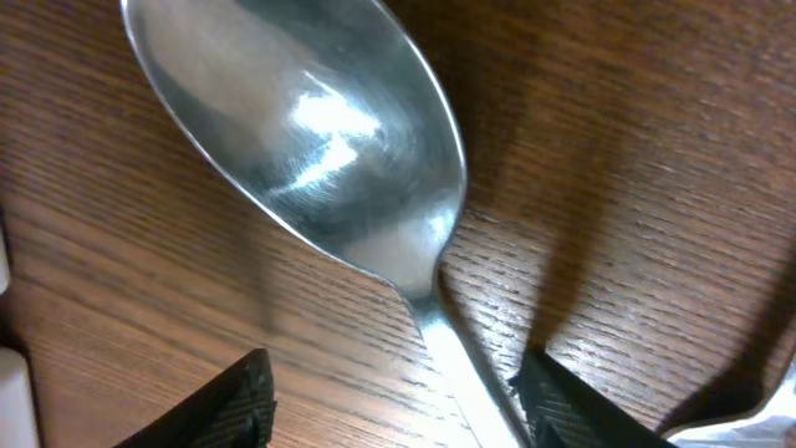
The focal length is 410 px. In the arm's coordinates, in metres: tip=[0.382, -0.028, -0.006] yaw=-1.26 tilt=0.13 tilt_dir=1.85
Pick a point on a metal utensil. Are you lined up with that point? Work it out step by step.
Metal utensil: at (755, 429)
Spot straight below the gripper: (396, 354)
Offset right in the picture ≈ 0.078 m
Offset up in the picture ≈ -0.005 m
Picture right, in the arm's axes = (cos(yaw), sin(yaw)) = (cos(-1.26), sin(-1.26)) = (0.306, -0.952)
Picture up, in the arm's axes = (-sin(yaw), cos(yaw)) = (0.952, 0.306)
Move = offset right * picture right + offset up * picture up = 0.078 * (0.306, -0.952) + (-0.005) * (0.952, 0.306) = (0.019, -0.076) m
Target = tip + move = (0.382, -0.028) + (0.019, -0.076) = (0.401, -0.104) m
Length of the move = sqrt(0.019^2 + (-0.076)^2) = 0.078 m
Lined up (within 0.02 m)? 0.078 >= 0.02, so no
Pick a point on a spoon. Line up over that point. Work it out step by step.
Spoon: at (294, 82)
Spot straight below the gripper: (396, 354)
Offset right in the picture ≈ -0.017 m
Offset up in the picture ≈ 0.063 m
Picture right, in the arm's axes = (cos(yaw), sin(yaw)) = (cos(-1.26), sin(-1.26)) = (0.306, -0.952)
Picture up, in the arm's axes = (-sin(yaw), cos(yaw)) = (0.952, 0.306)
Move = offset right * picture right + offset up * picture up = -0.017 * (0.306, -0.952) + 0.063 * (0.952, 0.306) = (0.055, 0.035) m
Target = tip + move = (0.382, -0.028) + (0.055, 0.035) = (0.437, 0.007) m
Length of the move = sqrt(0.055^2 + 0.035^2) = 0.065 m
Lined up already (within 0.02 m)? 0.065 >= 0.02, so no
